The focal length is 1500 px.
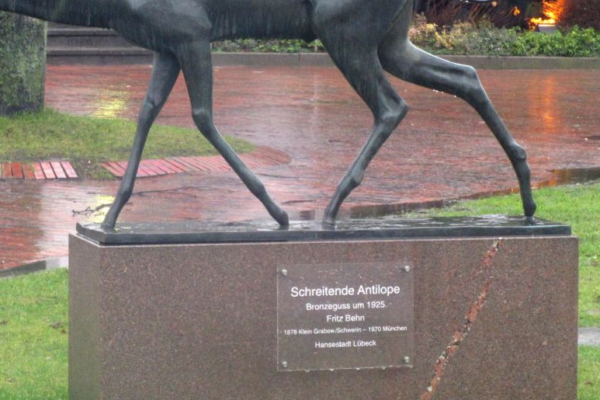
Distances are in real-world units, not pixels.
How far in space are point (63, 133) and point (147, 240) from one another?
7332 mm

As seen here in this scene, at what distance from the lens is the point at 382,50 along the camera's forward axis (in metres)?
5.57

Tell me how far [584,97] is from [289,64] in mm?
4878

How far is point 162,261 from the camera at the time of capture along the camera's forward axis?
514cm

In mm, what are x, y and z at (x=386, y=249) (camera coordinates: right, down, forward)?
(303, 174, 5353)

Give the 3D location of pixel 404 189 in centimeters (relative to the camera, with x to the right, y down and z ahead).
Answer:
(77, -8, 1116)

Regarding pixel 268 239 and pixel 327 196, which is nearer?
pixel 268 239

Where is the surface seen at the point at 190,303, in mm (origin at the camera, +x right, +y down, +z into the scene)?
(-377, 356, 5185)

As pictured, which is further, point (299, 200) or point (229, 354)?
point (299, 200)

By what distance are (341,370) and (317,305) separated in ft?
0.83

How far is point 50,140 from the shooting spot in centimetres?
1212

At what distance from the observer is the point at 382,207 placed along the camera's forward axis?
10.2 meters

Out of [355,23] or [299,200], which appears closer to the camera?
[355,23]

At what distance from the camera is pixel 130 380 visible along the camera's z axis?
17.0 feet

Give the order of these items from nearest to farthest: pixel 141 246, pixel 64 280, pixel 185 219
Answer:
1. pixel 141 246
2. pixel 64 280
3. pixel 185 219

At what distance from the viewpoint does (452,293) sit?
5.45m

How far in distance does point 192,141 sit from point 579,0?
1338 cm

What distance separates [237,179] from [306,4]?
6.05 meters

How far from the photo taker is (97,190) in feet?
35.0

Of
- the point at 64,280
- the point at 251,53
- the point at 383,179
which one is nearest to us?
the point at 64,280

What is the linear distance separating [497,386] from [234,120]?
9.53 meters

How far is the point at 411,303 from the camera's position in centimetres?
539

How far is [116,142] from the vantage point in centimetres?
1217
